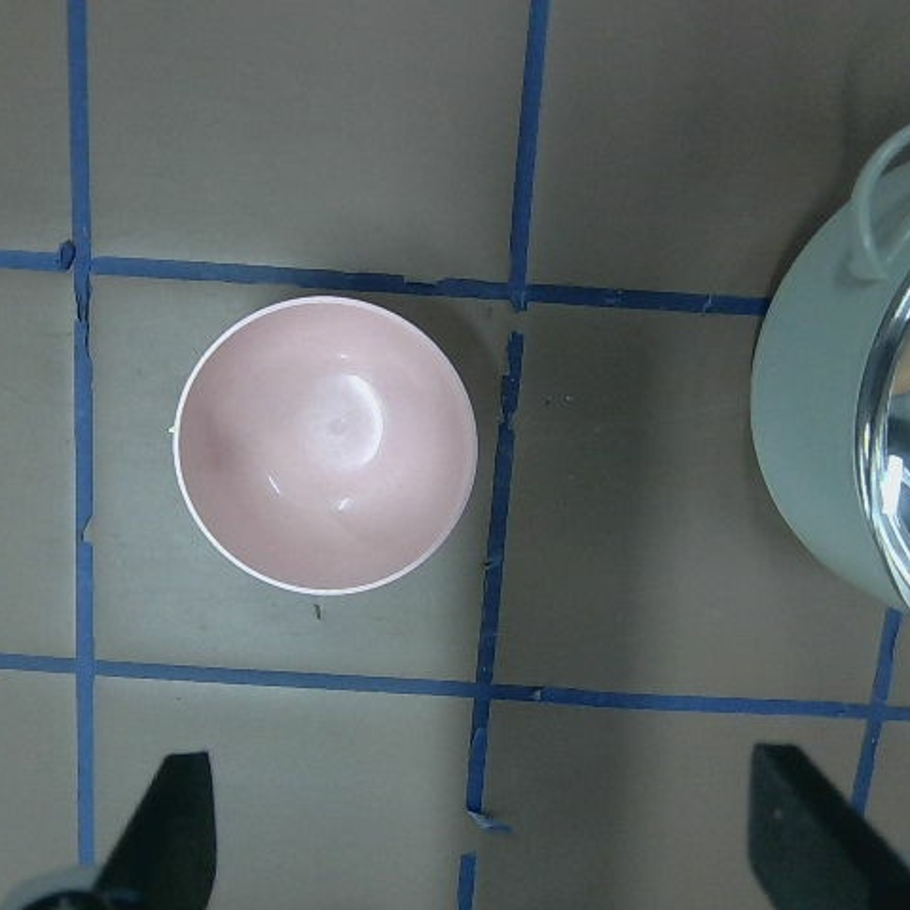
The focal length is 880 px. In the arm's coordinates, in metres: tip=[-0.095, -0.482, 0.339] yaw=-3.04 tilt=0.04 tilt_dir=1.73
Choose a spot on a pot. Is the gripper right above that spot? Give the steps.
Pot: at (880, 370)
Spot straight below the gripper: (433, 477)
Gap right in the picture ≈ 0.182 m
Gap up in the picture ≈ 0.056 m
Picture right, in the arm's axes = (cos(yaw), sin(yaw)) = (cos(-3.04), sin(-3.04)) = (-0.995, -0.101)
Picture up, in the arm's axes = (-sin(yaw), cos(yaw)) = (0.101, -0.995)
Move = gap right × picture right + gap up × picture up = 0.182 × (-0.995, -0.101) + 0.056 × (0.101, -0.995) = (-0.175, -0.074) m
New position = tip + move = (-0.095, -0.482) + (-0.175, -0.074) = (-0.270, -0.556) m
Length of the move = √((-0.175)² + (-0.074)²) = 0.190 m
Lined up (within 0.02 m)? 0.190 ≥ 0.02, so no
